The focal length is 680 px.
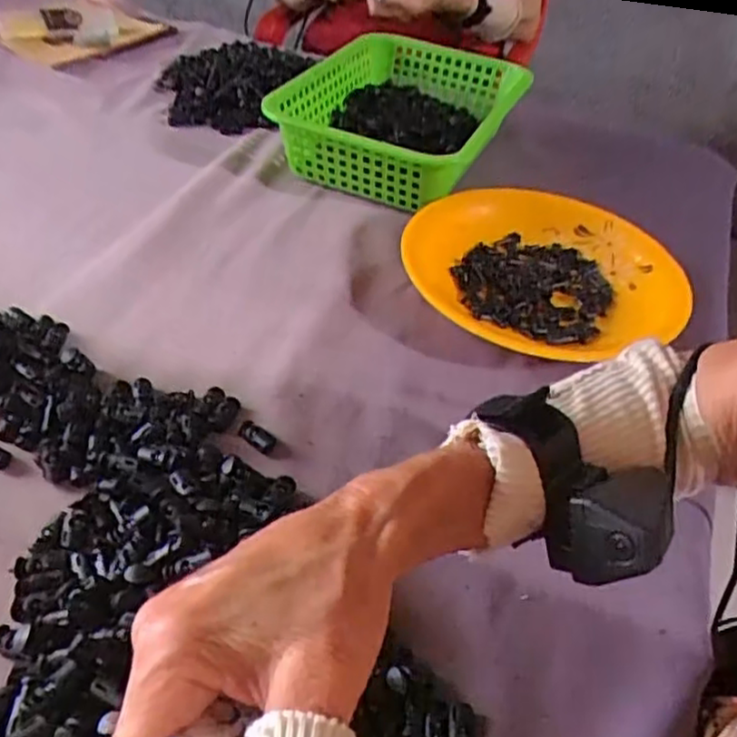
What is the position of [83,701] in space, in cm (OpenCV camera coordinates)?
(-12.9, 15.0, 30.6)

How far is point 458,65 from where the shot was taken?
2.847ft

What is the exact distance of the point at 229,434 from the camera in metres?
0.462

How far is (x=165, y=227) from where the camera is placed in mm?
635

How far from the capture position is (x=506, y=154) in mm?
830

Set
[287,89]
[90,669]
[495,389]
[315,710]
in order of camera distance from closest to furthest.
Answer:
[315,710], [90,669], [495,389], [287,89]

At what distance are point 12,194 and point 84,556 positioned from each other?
1.418 feet

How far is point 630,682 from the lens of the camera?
0.367 metres

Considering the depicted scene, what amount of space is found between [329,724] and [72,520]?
27.0cm

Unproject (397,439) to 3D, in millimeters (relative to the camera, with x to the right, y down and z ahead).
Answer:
(21, 51, 482)

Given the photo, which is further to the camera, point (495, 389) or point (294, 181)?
point (294, 181)

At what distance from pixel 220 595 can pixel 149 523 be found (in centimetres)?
20.4

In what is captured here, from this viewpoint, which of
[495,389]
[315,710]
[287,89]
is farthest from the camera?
[287,89]

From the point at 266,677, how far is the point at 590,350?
40.2 cm

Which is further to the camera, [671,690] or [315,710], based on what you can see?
[671,690]

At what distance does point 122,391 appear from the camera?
1.542 ft

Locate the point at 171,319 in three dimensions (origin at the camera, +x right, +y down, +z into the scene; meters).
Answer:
(-0.159, -0.040, 0.544)

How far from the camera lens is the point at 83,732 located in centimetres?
29.7

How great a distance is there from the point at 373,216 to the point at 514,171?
0.280m

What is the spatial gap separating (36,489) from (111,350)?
14.3 centimetres

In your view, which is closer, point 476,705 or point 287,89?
point 476,705

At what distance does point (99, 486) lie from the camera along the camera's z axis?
416 millimetres

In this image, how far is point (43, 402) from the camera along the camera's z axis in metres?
0.455
